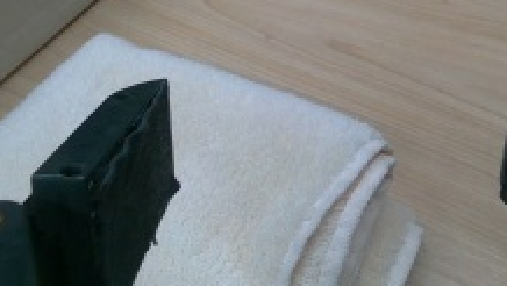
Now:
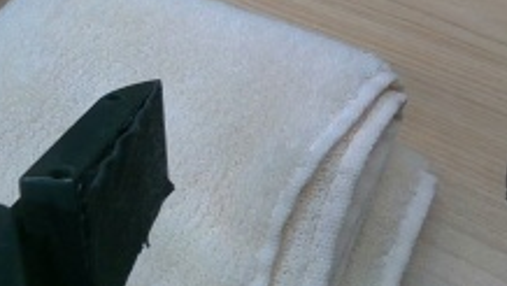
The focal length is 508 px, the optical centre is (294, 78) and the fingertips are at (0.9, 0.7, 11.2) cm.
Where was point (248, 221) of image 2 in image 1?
[263, 266]
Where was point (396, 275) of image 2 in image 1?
out of view
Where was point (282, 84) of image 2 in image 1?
[290, 150]
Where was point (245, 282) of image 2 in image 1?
out of view
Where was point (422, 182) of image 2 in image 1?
[410, 232]
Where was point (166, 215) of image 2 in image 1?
[192, 260]
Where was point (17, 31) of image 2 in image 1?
[64, 100]
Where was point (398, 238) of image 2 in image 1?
[390, 282]
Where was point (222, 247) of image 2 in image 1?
out of view
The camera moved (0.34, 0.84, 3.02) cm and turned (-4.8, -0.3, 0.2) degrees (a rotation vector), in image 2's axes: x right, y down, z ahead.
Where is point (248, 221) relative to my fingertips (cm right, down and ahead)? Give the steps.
Same point in image 1: (263, 266)
Lens distortion: small
Without the rotation = (263, 266) rotated by (4.8, 0.3, -0.2) degrees = (267, 219)
Disparity in x = 267 - 248 = 19 px
Pixels from centre = 267 - 294 = -27 px
Depth = (focal length × move right - pixels from centre × move ahead) / disparity = (508 × 0.34 - (-27) × 3.02) / 19 = (172.72 - (-81.54)) / 19 = 254.26 / 19 = 13.4 cm
Right of the camera = (x - centre x) × depth / focal length = (248 - 294) × 13.4 / 508 = -1.2 cm
Down from the camera = (y - centre y) × depth / focal length = (221 - 78) × 13.4 / 508 = 3.8 cm
From the fingertips = (right, down, depth) - fingertips = (-1.2, 3.8, 13.4) - (0.9, 0.7, 11.2) = (-2.1, 3.1, 2.2) cm
Between the fingers? no
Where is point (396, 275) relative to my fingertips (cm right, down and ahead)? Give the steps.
Same point in image 1: out of view, so can't triangulate
Estimated depth ≈ 14.0 cm
Right of the camera = (x - centre x) × depth / focal length = (396 - 294) × 14.0 / 508 = 2.8 cm
Down from the camera = (y - centre y) × depth / focal length = (275 - 78) × 14.0 / 508 = 5.4 cm
From the fingertips = (right, down, depth) - fingertips = (2.8, 5.4, 14.0) - (0.9, 0.7, 11.2) = (1.9, 4.7, 2.8) cm
Between the fingers? no
